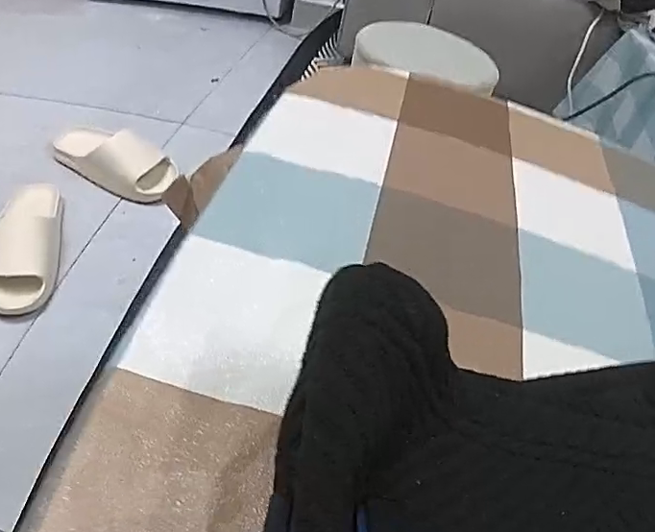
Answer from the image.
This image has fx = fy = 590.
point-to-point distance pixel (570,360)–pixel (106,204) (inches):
39.1
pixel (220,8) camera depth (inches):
70.0
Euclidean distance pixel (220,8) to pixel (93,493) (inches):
73.6
